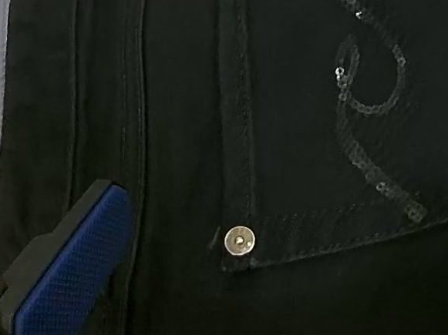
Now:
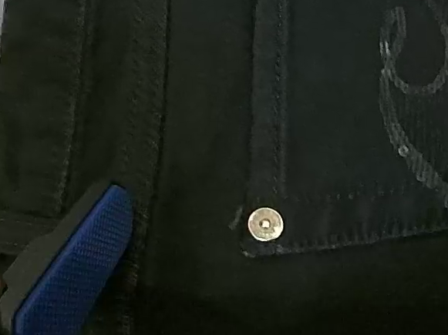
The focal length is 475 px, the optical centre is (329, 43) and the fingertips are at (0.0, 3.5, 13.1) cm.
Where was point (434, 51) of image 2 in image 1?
[387, 72]
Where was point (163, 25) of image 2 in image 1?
[141, 78]
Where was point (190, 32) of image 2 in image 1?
[165, 80]
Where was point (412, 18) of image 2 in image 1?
[364, 44]
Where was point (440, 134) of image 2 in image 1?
[397, 148]
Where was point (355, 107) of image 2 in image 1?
[315, 132]
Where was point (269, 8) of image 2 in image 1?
[230, 52]
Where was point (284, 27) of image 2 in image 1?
[246, 68]
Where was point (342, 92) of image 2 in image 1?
[303, 118]
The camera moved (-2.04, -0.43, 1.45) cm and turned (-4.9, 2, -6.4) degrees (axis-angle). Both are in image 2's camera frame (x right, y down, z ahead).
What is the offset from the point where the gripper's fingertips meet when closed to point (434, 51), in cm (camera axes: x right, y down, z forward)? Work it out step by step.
In image 1: (387, 72)
Lens distortion: small
Without the rotation = (387, 72) rotated by (4.9, -2, 6.4) degrees = (369, 37)
Disparity in x = 369 - 434 = -65 px
Pixels from centre = 369 - 329 = 40 px
Depth = (focal length * move right - pixels from centre * move ahead) / disparity = (475 * (-2.04) - 40 * 1.45) / (-65) = (-969 - 58) / (-65) = -1027 / (-65) = 15.8 cm
Right of the camera = (x - centre x) * depth / focal length = (434 - 329) * 15.8 / 475 = 3.5 cm
Down from the camera = (y - centre y) * depth / focal length = (51 - 43) * 15.8 / 475 = 0.3 cm
Offset = (right, down, depth) - fingertips = (3.5, 0.3, 15.8) - (0.0, 3.5, 13.1) = (3.5, -3.2, 2.7) cm
Between the fingers? no
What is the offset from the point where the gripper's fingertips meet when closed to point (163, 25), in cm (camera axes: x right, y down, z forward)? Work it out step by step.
In image 1: (141, 78)
Lens distortion: too large to triangulate
Estimated depth: about 14.3 cm
Right of the camera: about -5.2 cm
Down from the camera: about -0.6 cm
Offset = (right, down, depth) - fingertips = (-5.2, -0.6, 14.3) - (0.0, 3.5, 13.1) = (-5.2, -4.1, 1.2) cm
Between the fingers? no
